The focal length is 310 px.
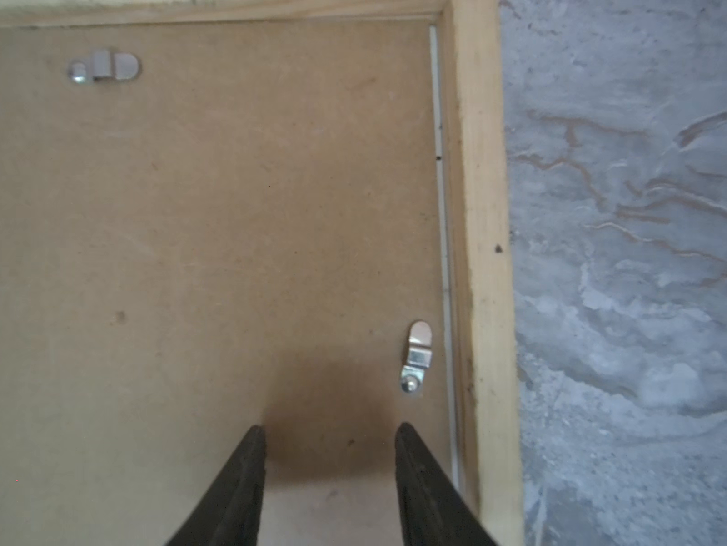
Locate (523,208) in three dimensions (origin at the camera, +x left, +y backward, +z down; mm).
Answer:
(-59, -122, -23)

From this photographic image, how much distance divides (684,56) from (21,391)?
26.2 cm

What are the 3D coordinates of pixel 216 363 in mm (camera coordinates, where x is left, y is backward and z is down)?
(48, -96, 28)

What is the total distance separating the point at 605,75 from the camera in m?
0.126

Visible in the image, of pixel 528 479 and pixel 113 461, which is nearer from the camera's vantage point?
pixel 113 461

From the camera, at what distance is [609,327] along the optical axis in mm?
127

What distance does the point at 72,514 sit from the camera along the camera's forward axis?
90mm

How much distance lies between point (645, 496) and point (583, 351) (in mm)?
58

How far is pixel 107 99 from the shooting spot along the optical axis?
92mm

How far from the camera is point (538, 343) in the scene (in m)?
0.124

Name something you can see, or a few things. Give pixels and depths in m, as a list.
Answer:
- metal clip [417,353]: 0.106 m

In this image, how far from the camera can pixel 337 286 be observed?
4.05 inches

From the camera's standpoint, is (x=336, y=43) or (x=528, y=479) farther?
(x=528, y=479)

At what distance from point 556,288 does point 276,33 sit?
0.436 ft

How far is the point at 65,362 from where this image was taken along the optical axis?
0.089 metres

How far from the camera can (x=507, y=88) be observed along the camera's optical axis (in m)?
0.121

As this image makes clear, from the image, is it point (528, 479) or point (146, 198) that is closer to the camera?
point (146, 198)

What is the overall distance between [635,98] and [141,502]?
0.730 feet
